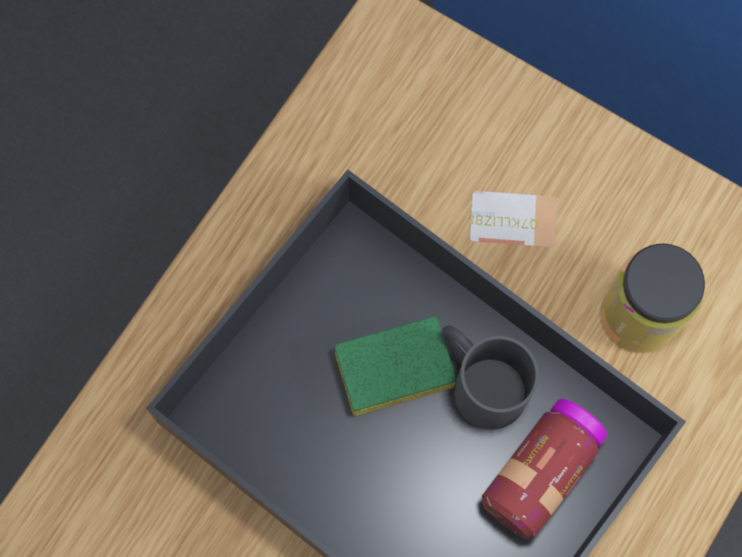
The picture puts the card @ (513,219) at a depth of 1.43 m.
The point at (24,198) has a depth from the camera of 2.13 m.
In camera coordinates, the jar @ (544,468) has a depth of 1.29 m.
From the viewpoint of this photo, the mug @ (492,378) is 1.37 m away.
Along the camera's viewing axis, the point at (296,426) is 1.36 m out.
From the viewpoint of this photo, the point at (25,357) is 2.07 m away.
